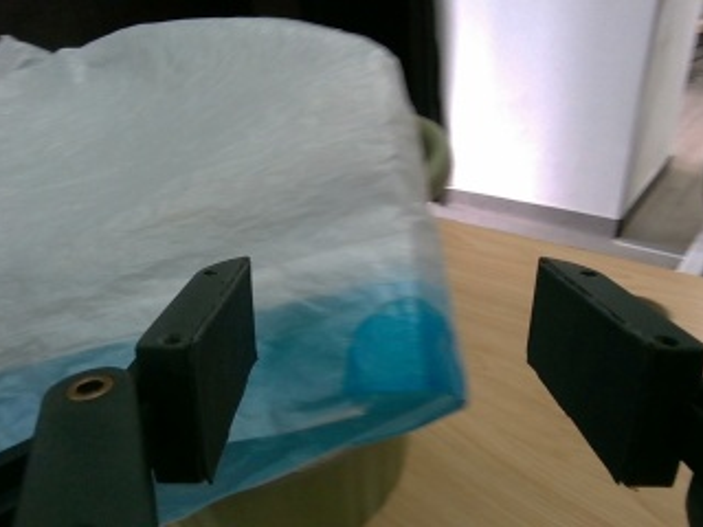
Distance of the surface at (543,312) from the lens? 0.3 feet
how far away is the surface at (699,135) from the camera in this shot 8.3 feet
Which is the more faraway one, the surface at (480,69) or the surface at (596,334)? the surface at (480,69)
